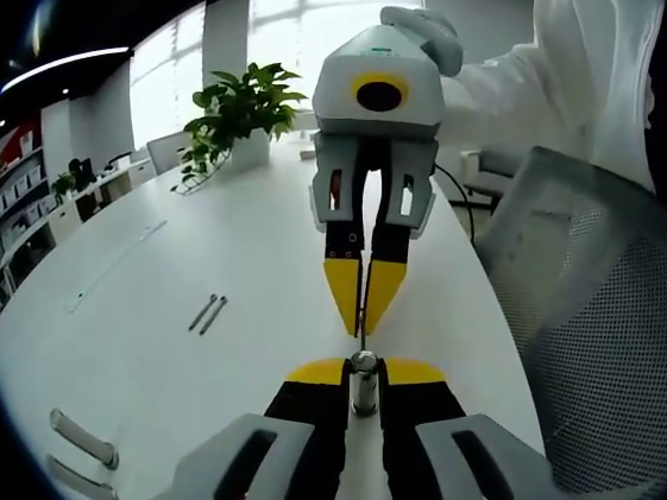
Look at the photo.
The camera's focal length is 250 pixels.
z offset the spot at (x=421, y=345) from the spot at (x=394, y=152) - 4 centimeters
more distant: the spot at (x=545, y=274) or the spot at (x=238, y=266) - The spot at (x=238, y=266)
the spot at (x=458, y=365) distance from viewpoint - 16 centimeters
the spot at (x=172, y=184) camera range - 75 centimeters
distance from camera to the spot at (x=245, y=127) - 66 centimeters
